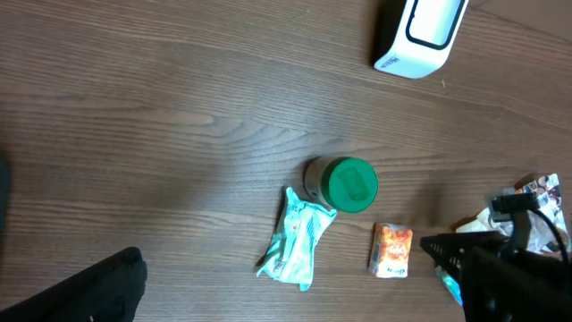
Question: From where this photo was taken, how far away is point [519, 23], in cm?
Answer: The camera is 51.6 cm from point [519, 23].

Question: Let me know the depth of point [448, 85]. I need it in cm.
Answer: Its depth is about 47.7 cm.

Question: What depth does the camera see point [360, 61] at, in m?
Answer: Approximately 0.431 m.

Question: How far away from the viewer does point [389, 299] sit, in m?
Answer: Estimated at 0.459 m.

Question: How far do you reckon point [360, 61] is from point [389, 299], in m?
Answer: 0.373 m or so.

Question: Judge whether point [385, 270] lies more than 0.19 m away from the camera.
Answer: Yes

